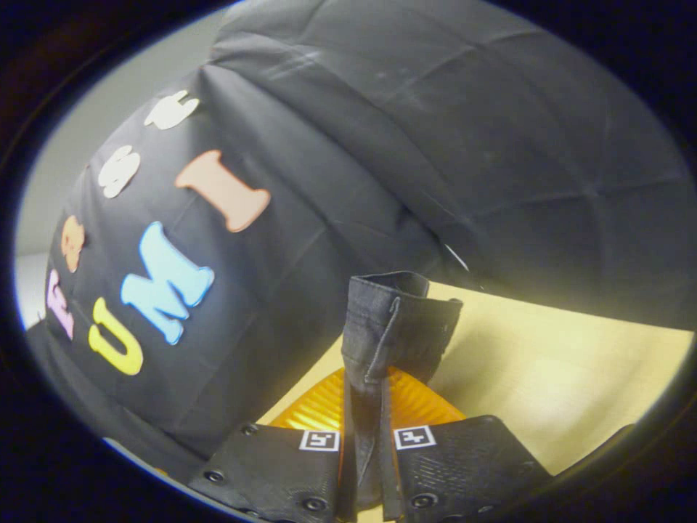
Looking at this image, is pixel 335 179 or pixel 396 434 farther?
pixel 335 179

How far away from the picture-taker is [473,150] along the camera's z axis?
1.068 feet

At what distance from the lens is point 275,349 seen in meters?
0.646

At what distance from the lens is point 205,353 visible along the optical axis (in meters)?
0.589

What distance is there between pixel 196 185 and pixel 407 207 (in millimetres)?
660

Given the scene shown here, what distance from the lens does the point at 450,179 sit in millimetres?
432

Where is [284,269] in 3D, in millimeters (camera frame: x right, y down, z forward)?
(-190, 27, 666)

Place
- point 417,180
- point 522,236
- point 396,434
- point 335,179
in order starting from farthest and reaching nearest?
point 335,179 > point 417,180 > point 522,236 > point 396,434

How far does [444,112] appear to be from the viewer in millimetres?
292

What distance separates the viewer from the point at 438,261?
0.743 metres

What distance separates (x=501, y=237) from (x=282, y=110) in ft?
2.436

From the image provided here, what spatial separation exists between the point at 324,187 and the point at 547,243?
1.998ft

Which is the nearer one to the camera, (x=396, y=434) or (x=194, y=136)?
(x=396, y=434)

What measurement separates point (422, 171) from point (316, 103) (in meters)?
0.352

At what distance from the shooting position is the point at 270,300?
65.1 cm

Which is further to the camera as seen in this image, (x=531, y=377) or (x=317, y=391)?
(x=531, y=377)

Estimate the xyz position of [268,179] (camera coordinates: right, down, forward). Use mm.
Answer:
(-246, -284, 641)

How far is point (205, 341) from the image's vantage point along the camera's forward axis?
23.27 inches

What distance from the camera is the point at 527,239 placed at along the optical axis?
1.311ft

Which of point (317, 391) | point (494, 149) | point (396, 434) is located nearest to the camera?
point (396, 434)

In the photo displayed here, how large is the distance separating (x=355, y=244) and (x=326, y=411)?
64.7 centimetres

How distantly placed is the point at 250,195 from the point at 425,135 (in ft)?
1.676

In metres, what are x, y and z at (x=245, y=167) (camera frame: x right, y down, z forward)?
(-0.326, -0.332, 0.616)
